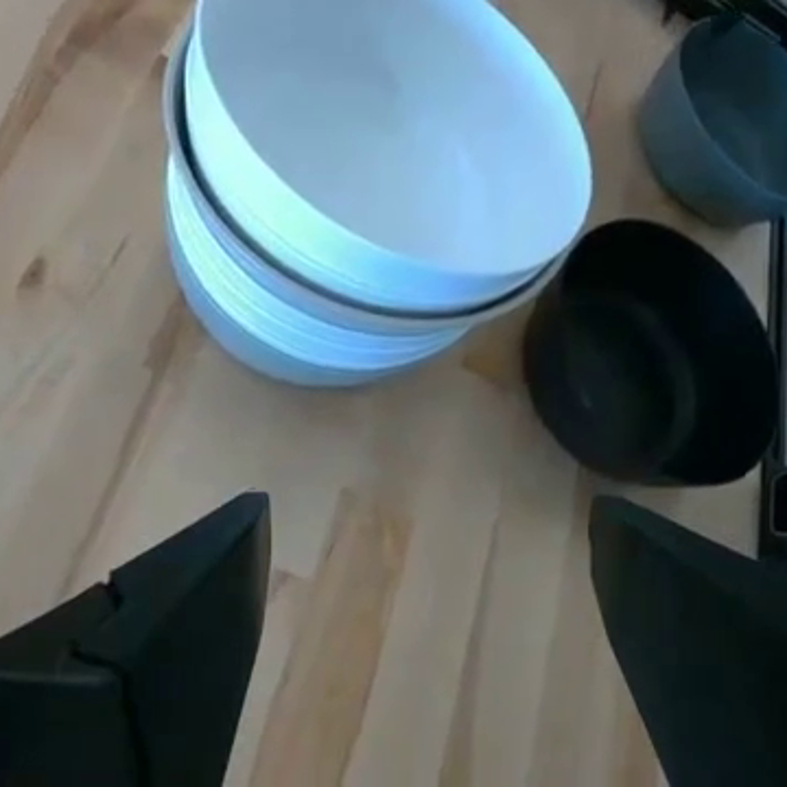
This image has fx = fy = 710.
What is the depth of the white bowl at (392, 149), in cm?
27.5
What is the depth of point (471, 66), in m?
0.287
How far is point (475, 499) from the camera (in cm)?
38.9
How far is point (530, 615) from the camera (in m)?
0.381
